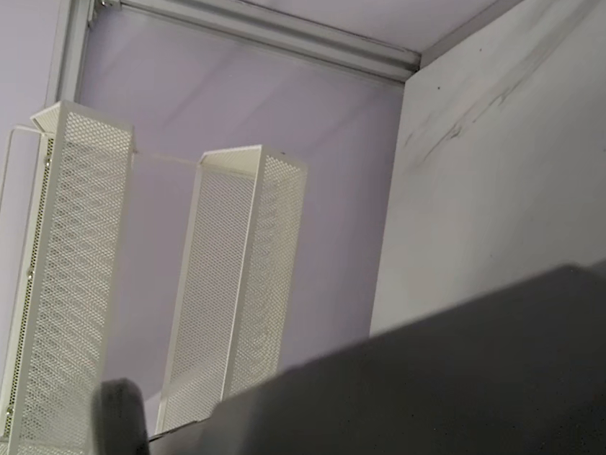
Question: Could you estimate how far pixel (200, 261) is from the camera? Use cm.
Answer: 55.3cm from the camera.

Question: Could you estimate how far pixel (246, 243) is from the camera? Use cm.
Answer: 44.3cm from the camera.

Question: Could you estimate how far pixel (365, 79) is from the camera? Use cm.
Answer: 65.1cm from the camera.

Question: Could you estimate how far pixel (40, 270) is from the camera? Use cm.
Answer: 38.0cm from the camera.

